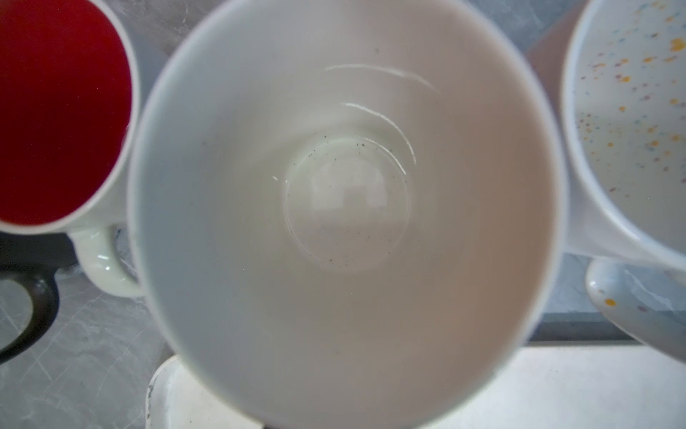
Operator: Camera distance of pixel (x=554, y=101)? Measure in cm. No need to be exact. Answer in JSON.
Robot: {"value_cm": 7}
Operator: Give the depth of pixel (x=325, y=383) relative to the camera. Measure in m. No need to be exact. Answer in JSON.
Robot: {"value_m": 0.06}
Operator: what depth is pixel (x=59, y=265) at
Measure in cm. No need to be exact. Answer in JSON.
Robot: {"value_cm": 16}
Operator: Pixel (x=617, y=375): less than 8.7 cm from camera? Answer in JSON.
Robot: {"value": false}
